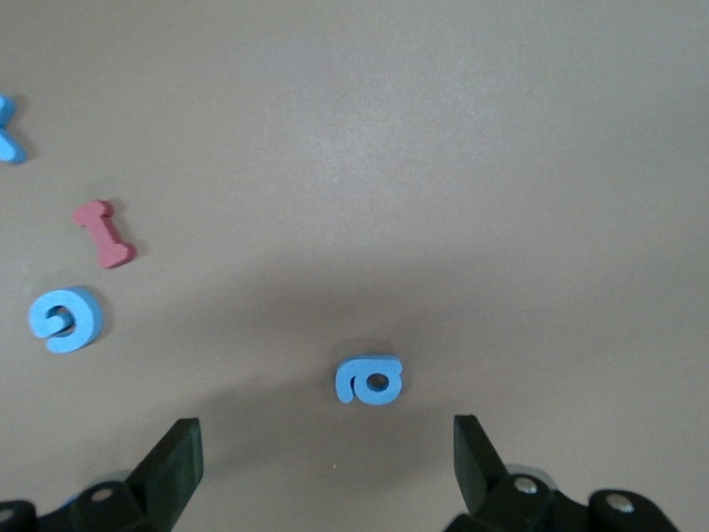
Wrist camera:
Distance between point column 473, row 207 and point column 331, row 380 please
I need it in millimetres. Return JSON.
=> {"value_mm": 117}
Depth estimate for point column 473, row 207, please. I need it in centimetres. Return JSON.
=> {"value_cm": 21.9}
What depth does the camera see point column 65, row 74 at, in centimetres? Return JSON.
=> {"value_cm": 21.1}
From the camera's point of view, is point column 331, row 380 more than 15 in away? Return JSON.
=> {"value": false}
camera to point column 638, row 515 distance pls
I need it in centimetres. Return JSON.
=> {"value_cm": 9.1}
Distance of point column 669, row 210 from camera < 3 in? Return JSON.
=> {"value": false}
